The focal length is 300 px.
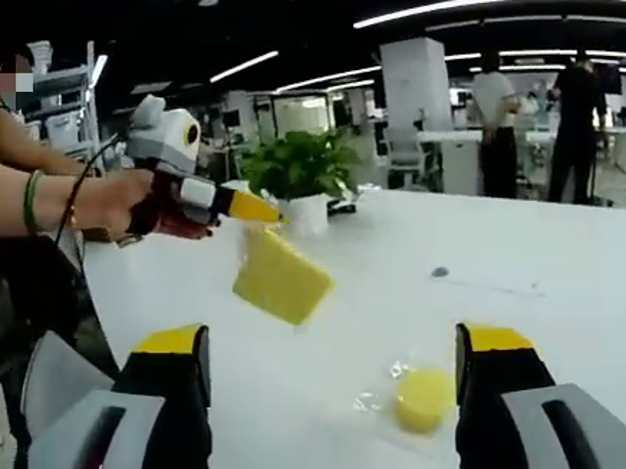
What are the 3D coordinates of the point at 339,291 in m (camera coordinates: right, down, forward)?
(0.055, 0.121, 0.629)

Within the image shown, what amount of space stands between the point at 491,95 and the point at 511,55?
392.6cm

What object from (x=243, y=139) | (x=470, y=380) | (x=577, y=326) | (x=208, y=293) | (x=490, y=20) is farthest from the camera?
(x=243, y=139)

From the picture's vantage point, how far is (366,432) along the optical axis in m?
0.311

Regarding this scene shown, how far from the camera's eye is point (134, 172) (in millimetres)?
266

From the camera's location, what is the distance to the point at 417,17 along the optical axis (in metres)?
3.945

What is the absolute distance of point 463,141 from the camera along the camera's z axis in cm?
285.8

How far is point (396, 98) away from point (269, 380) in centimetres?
557.1

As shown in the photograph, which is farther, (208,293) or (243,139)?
(243,139)

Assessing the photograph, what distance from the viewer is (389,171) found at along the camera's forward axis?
372.9cm

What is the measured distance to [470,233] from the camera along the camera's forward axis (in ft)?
2.539

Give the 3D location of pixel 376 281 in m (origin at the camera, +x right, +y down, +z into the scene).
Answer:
(0.136, 0.104, 0.641)

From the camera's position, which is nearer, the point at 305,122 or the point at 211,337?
the point at 211,337

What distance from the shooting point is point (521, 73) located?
4225 millimetres

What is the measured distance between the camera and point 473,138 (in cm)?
279.8

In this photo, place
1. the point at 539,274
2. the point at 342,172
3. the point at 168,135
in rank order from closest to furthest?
the point at 168,135
the point at 539,274
the point at 342,172

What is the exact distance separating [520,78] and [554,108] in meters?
0.989

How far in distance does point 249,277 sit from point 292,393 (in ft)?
0.697

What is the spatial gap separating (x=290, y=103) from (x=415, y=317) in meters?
5.898

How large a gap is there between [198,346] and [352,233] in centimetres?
83.7

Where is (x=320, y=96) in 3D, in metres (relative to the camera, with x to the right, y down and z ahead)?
(0.136, -2.753, 5.626)

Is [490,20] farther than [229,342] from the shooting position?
Yes

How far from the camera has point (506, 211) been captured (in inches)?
33.76
